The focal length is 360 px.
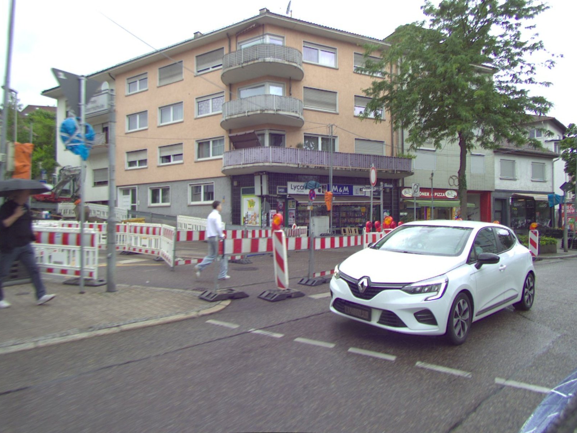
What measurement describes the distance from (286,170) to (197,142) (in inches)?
264

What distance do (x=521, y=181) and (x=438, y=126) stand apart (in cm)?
1848

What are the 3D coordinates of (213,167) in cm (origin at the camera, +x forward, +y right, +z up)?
(2262, -481, 303)

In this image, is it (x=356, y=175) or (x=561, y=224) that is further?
(x=561, y=224)

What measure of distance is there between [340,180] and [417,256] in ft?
60.3

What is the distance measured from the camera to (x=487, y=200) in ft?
94.8

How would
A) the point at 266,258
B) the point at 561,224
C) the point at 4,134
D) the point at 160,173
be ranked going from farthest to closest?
the point at 561,224, the point at 160,173, the point at 266,258, the point at 4,134

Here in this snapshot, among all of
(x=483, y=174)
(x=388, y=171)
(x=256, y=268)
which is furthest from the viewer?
(x=483, y=174)

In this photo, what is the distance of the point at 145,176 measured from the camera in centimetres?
2573

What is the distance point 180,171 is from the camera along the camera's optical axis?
24028 millimetres

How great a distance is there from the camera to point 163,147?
25.0 metres

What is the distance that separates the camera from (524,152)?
3019cm

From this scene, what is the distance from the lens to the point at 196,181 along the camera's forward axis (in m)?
23.4

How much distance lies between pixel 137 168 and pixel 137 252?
50.9 feet

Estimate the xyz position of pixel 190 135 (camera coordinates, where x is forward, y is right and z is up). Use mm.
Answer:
(23599, -6580, 5217)

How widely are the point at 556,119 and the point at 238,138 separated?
68602 mm

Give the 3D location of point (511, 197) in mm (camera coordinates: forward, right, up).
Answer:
(29392, 17777, 1448)

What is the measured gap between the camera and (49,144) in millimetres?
36784

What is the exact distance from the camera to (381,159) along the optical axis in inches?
881

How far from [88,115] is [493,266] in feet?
23.9

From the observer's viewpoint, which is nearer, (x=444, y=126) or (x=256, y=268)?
(x=256, y=268)

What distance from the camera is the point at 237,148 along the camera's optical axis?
20.1 m

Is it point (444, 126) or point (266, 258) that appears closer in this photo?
point (266, 258)
